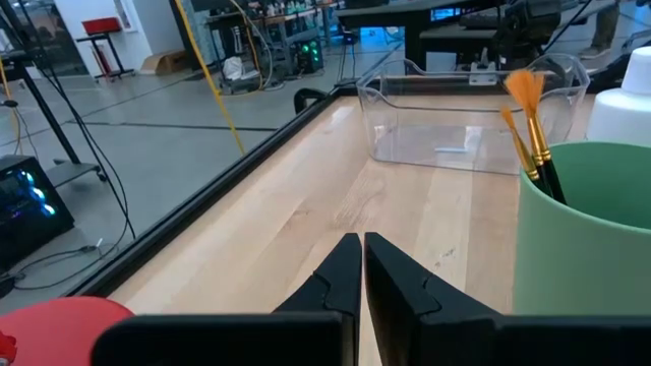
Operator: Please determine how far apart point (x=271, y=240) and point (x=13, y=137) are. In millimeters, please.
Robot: About 4308 mm.
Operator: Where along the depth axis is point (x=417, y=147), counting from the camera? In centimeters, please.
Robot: About 44.2 cm.
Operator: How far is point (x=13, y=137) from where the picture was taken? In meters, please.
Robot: About 3.286 m.
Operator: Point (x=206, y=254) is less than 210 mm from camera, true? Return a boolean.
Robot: False
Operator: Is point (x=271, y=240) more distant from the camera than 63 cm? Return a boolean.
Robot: False
